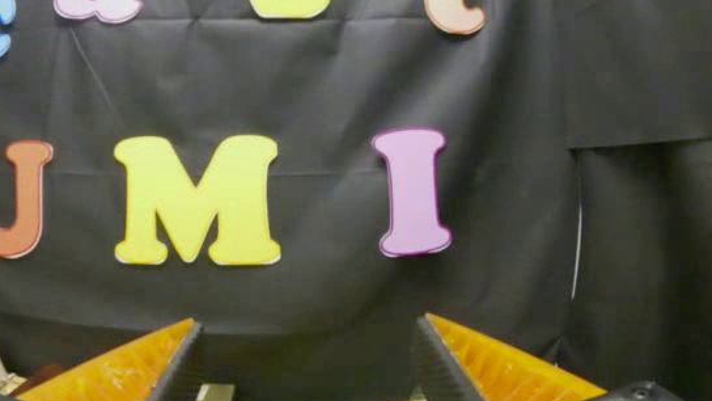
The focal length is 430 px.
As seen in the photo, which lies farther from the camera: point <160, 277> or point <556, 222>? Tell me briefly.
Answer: Farther: point <556, 222>
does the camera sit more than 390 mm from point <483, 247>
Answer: yes
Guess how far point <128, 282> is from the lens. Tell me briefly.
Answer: Roughly 770 mm.
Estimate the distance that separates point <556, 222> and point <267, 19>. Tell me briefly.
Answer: I get 884 mm.
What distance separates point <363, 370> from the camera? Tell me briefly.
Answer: 870 mm from the camera.
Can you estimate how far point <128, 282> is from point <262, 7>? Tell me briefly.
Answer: My estimate is 753 mm.
